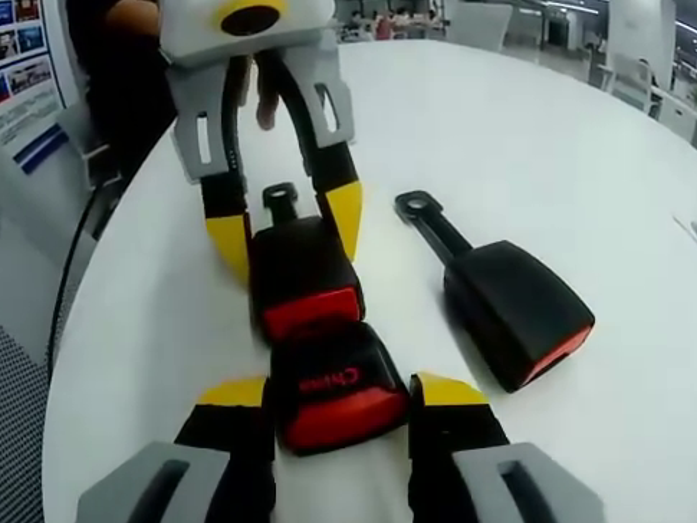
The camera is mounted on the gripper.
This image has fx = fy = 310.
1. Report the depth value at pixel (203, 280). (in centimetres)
18.5 centimetres
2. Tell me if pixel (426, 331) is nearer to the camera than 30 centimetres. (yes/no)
Yes
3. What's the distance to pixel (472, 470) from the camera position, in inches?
2.1 inches
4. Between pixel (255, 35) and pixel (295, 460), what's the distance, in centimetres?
18.2 centimetres
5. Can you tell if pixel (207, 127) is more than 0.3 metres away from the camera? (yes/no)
No
